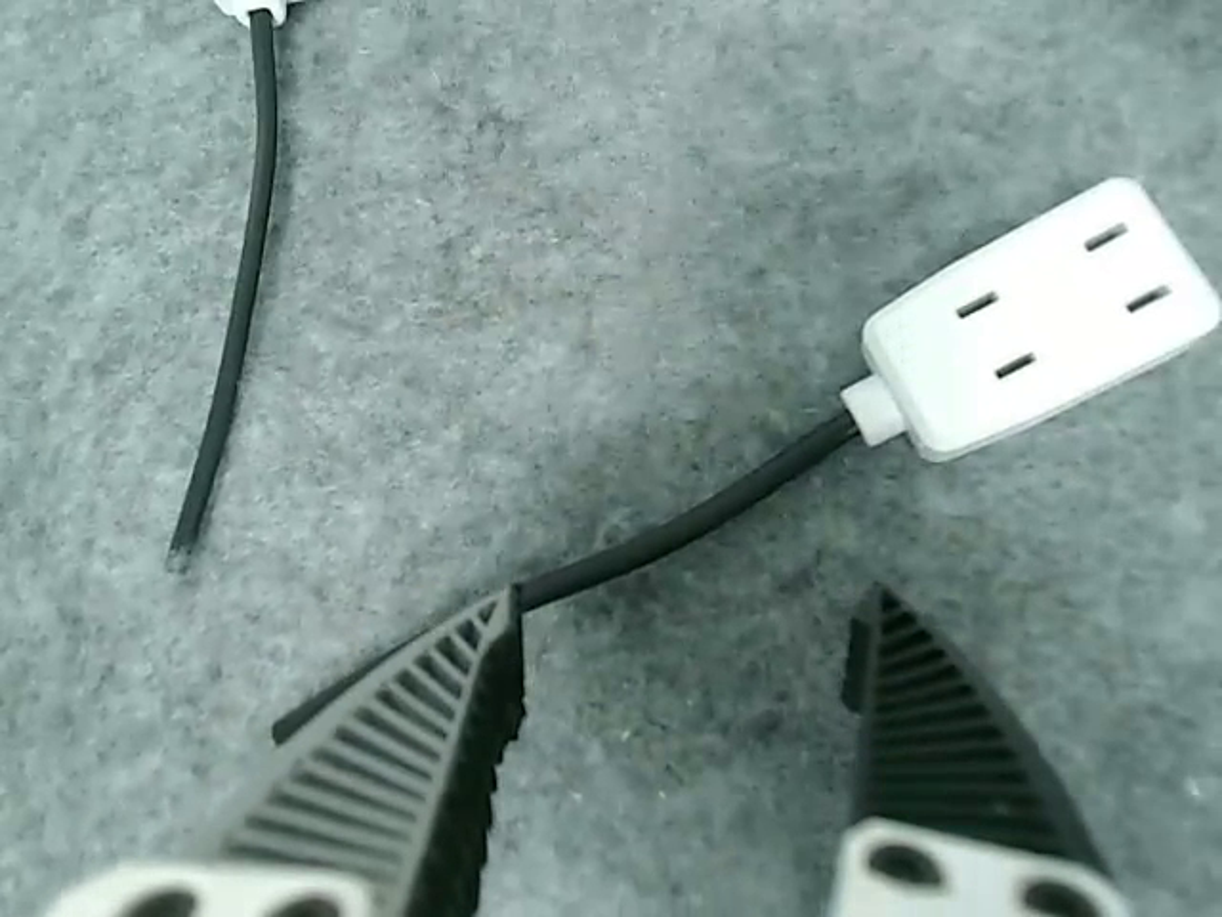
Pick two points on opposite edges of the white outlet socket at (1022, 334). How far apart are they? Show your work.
Actual size ≈ 2.8 cm
Opposite edges: (977, 251), (1063, 409)
Apparent size = √((1063 − 977)² + (409 − 251)²) = 180 px
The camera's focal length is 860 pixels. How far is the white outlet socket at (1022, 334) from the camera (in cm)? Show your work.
Distance = focal length × actual size / apparent size = 860 × 2.8 / 180 = 13.4 cm
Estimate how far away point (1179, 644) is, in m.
0.143
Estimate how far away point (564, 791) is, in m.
0.152
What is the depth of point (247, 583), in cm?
16.5
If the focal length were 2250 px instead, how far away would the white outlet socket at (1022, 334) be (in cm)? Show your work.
Distance = focal length × actual size / apparent size = 2250 × 2.8 / 180 = 35.0 cm
